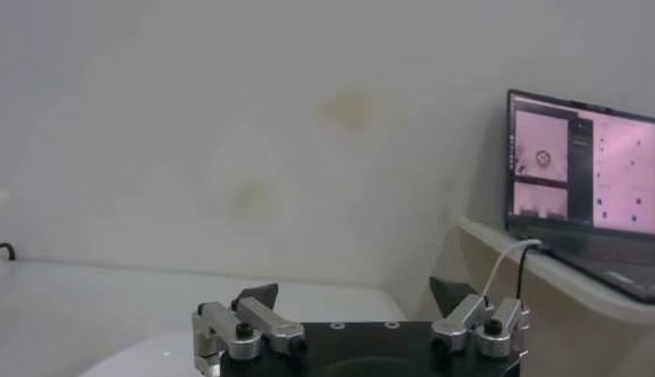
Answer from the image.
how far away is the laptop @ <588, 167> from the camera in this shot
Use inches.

27 in

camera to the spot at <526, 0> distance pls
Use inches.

27 in

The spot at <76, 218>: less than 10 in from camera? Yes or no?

No

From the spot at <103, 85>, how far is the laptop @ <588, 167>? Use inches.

33 in

